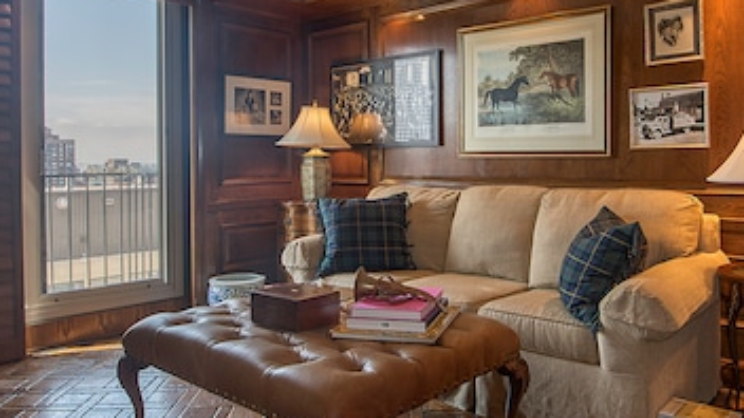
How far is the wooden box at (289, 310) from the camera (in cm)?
236.1
